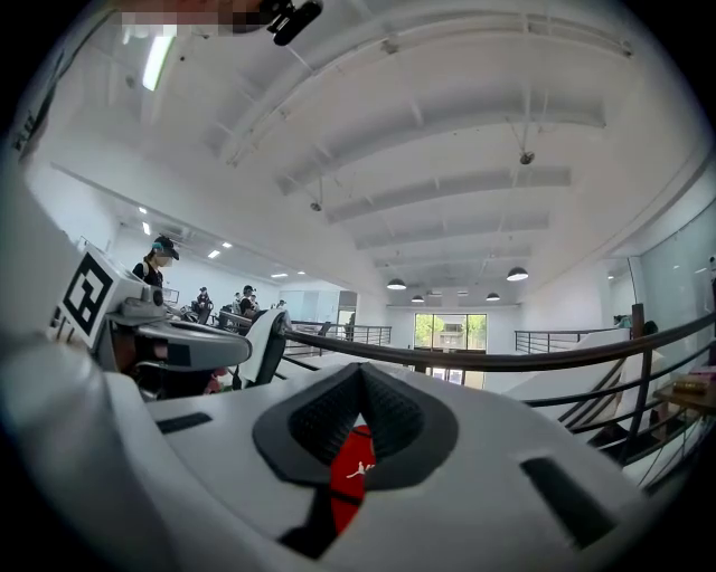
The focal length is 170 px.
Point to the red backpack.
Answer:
[350, 475]

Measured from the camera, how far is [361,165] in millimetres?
2738

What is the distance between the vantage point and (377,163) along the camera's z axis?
2.660 m

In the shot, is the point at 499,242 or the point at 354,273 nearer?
the point at 499,242

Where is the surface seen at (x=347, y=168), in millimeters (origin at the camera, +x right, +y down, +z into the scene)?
(-240, -2078, 2736)

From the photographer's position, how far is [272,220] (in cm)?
324.1

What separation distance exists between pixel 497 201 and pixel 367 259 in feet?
14.779

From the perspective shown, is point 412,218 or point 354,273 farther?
point 354,273

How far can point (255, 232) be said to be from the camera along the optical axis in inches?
117.37

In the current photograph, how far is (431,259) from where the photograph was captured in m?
5.494

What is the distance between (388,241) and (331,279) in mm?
2129

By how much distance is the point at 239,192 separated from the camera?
2522 mm

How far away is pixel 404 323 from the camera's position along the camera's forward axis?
7434 millimetres

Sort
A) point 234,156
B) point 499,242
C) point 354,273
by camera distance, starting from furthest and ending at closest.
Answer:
1. point 354,273
2. point 499,242
3. point 234,156

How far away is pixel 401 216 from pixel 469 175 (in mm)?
1880

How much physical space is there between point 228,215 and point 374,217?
10.875 feet

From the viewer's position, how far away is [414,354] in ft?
2.683

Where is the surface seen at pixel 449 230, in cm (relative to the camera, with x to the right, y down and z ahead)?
(242.2, -139.9, 420.3)
